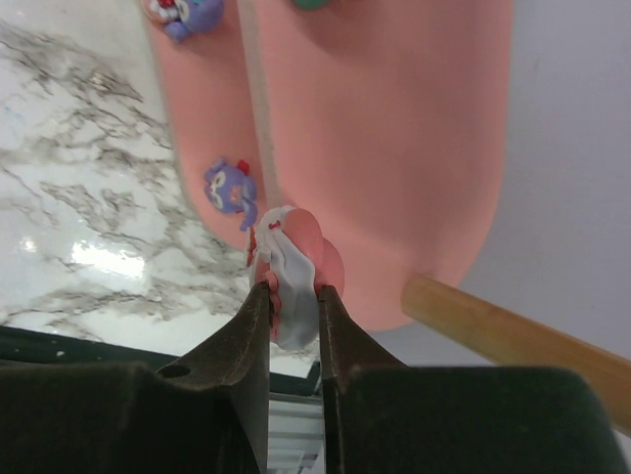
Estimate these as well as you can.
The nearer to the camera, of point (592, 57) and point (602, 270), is point (602, 270).
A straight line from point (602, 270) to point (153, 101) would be 41.4 cm long.
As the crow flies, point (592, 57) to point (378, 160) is 36.6 cm.
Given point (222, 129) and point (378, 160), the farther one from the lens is point (222, 129).
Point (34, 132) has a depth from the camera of 29.0 cm.
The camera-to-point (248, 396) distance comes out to 7.3 cm.
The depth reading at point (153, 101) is 32.9 cm.
